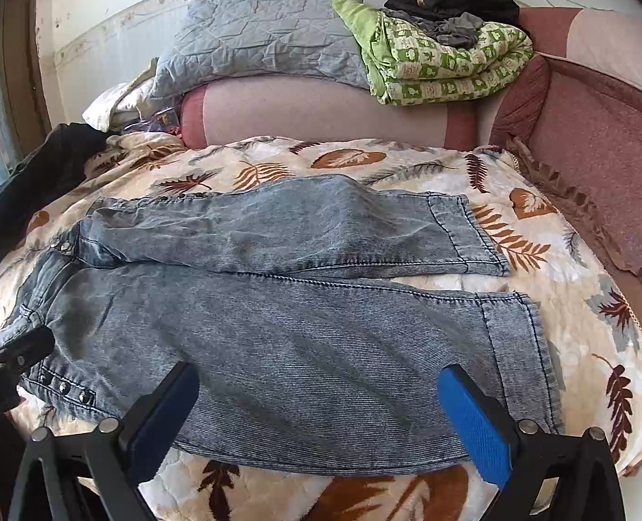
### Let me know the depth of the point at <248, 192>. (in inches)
16.2 inches from the camera.

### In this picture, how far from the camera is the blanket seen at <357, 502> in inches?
Roughly 5.4 inches.

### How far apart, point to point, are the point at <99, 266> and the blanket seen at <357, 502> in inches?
The distance is about 14.8 inches.

